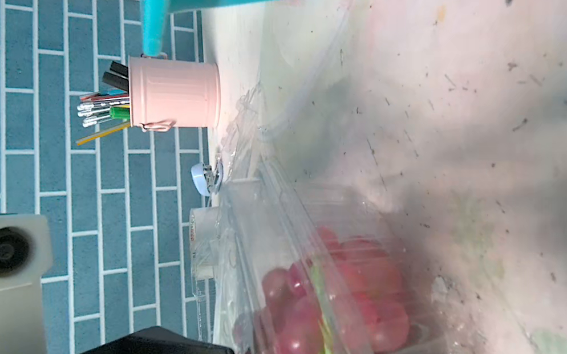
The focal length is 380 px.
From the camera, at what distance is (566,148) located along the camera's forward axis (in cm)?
10.0

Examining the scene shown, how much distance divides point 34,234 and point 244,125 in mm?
243

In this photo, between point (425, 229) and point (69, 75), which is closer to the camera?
point (425, 229)

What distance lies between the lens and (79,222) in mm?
672

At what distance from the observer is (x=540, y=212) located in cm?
10.9

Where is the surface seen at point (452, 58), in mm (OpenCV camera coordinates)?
(66, -43, 140)

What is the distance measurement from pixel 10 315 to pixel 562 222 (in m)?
0.23

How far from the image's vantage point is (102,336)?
0.67m

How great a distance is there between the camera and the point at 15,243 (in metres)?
0.19

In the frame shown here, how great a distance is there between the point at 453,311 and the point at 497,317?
0.84 inches

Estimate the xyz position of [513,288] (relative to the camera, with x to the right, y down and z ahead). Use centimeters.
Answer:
(7.7, 3.4, 11.9)

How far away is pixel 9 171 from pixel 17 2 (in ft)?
0.83

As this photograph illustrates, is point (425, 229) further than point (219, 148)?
No

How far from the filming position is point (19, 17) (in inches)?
26.35

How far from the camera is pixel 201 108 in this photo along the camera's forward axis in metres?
0.57

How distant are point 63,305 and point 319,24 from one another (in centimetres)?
61.4

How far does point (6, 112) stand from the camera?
0.66 meters

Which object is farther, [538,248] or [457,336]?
[457,336]

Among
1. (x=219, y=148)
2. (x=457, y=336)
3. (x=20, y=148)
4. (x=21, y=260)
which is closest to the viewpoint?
(x=457, y=336)

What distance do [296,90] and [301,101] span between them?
1.5cm

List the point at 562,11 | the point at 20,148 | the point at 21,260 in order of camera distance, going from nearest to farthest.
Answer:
the point at 562,11, the point at 21,260, the point at 20,148

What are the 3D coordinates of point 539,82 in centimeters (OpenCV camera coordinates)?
(7.8, -2.7, 10.6)

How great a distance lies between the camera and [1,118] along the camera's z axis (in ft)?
2.14
